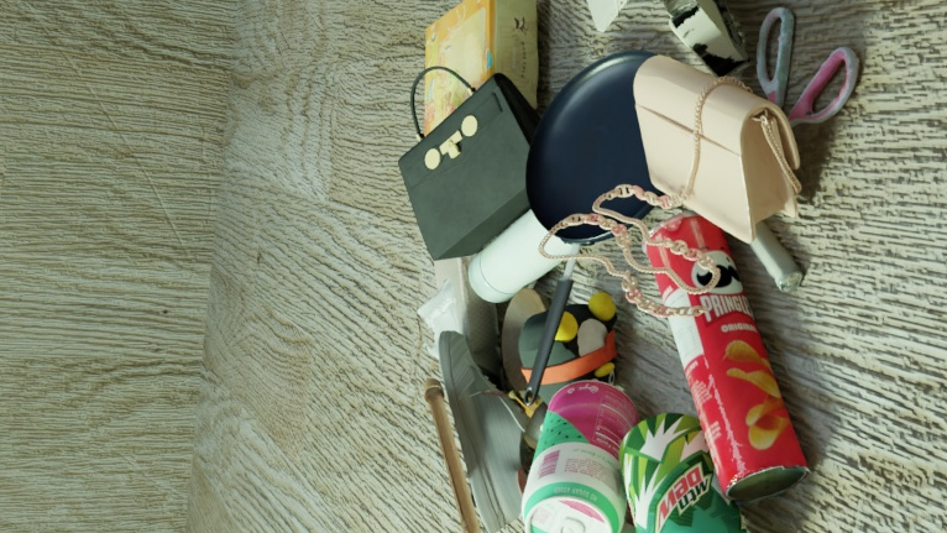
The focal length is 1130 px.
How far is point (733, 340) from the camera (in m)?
0.879
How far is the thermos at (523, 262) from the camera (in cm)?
123.0
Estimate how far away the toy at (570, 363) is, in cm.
111.8
